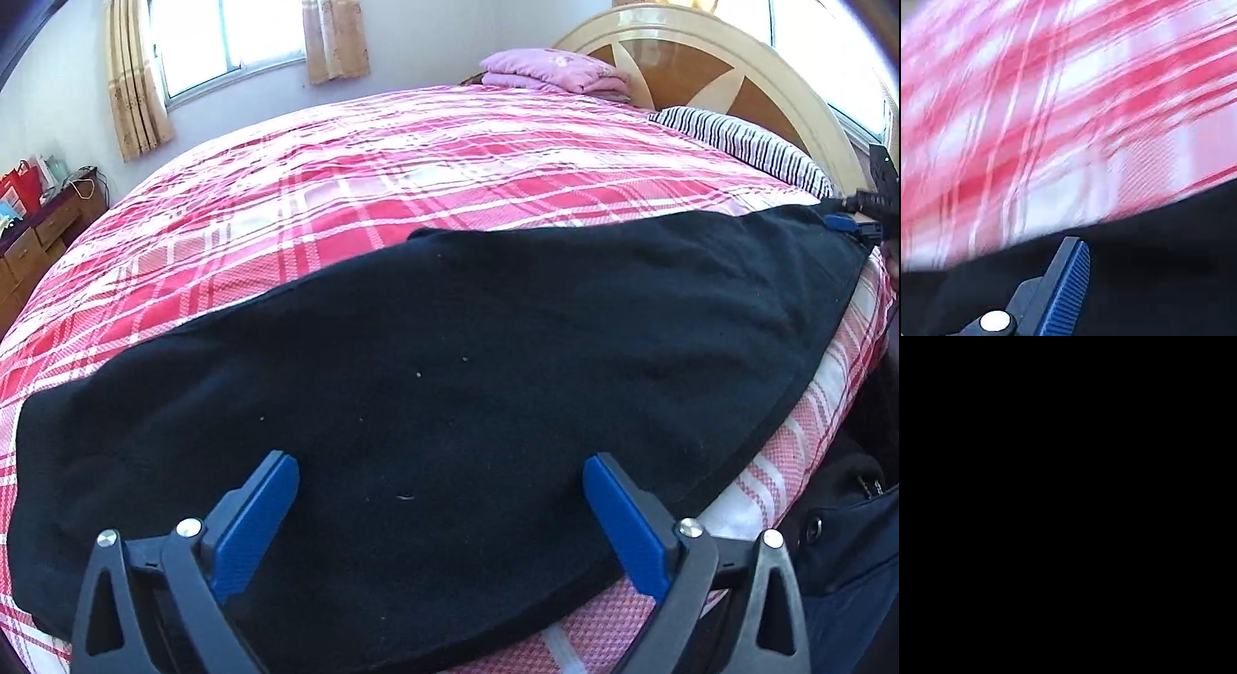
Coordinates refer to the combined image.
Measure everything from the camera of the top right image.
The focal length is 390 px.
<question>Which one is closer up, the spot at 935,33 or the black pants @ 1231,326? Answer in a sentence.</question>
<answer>The black pants @ 1231,326 are in front.</answer>
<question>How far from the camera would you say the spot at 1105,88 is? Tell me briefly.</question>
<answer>About 11.1 inches.</answer>
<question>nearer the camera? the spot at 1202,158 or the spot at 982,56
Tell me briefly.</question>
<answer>The spot at 1202,158.</answer>
